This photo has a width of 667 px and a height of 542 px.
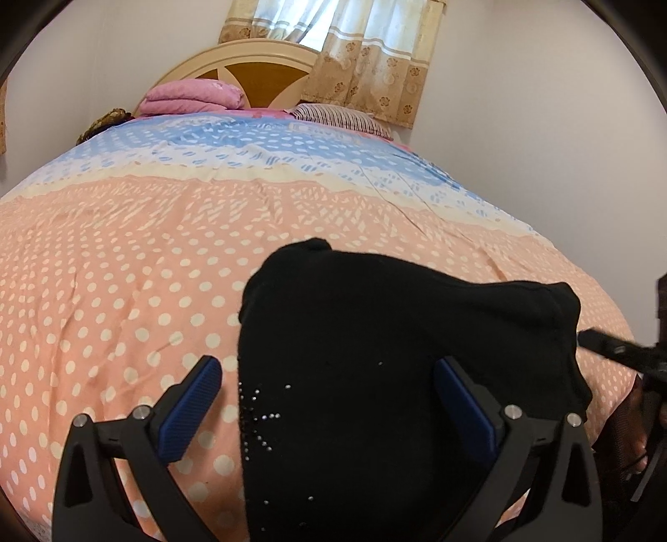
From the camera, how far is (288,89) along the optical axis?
4.422 feet

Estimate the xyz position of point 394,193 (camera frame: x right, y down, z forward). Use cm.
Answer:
(13.7, -18.2, 47.6)

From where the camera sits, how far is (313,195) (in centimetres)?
36.3

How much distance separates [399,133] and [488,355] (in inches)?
82.59

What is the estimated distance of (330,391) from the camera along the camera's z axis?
11.1 centimetres

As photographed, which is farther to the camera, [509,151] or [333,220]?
[509,151]

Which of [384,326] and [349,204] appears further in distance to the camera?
[349,204]

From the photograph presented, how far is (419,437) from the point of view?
0.312 feet

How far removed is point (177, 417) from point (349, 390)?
7.6cm

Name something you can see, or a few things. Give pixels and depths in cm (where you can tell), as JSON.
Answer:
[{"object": "pink folded blanket", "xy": [192, 97], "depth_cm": 94.9}, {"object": "bed", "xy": [124, 292], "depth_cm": 16.4}, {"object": "striped pillow", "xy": [342, 119], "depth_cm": 132.0}, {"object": "wooden headboard", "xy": [234, 70]}]

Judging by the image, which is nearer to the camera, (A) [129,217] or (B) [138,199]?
(A) [129,217]

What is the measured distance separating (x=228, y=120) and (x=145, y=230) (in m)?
0.870

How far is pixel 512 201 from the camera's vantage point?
1.267 m

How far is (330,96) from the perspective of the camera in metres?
1.397

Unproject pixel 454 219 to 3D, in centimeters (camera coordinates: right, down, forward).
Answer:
(26.0, -13.2, 46.0)

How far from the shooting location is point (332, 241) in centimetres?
26.7

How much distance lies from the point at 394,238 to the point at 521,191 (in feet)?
5.030

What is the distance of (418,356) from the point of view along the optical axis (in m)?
0.124
